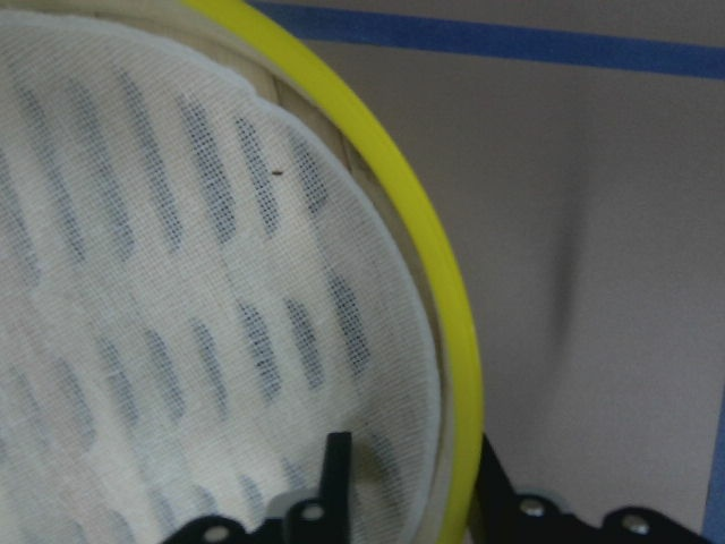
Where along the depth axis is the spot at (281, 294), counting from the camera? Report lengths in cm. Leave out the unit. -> 14.9
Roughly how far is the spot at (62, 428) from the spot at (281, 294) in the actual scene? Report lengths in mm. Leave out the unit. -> 77
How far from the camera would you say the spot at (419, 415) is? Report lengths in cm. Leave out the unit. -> 14.5
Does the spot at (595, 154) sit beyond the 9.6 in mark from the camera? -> no
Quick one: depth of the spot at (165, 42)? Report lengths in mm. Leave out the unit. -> 134
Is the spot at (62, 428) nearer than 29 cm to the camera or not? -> yes
